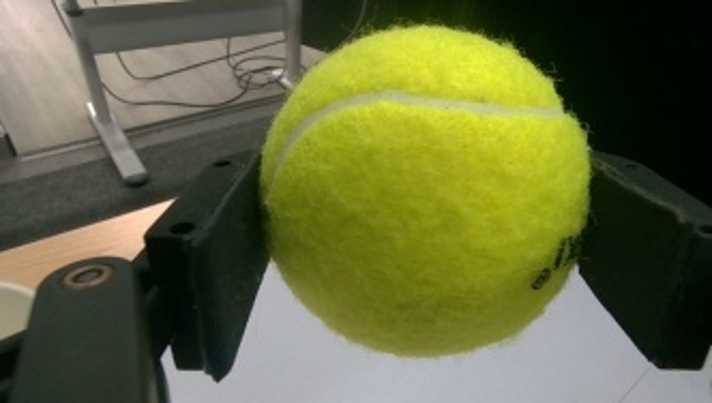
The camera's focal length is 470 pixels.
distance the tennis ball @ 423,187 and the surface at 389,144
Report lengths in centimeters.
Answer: 1 centimeter
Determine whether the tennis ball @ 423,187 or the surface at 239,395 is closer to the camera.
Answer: the tennis ball @ 423,187
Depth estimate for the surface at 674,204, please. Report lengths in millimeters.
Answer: 78 millimeters
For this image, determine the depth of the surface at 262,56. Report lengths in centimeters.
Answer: 242 centimeters
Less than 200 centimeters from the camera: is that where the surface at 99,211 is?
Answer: yes
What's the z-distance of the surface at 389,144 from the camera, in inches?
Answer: 3 inches
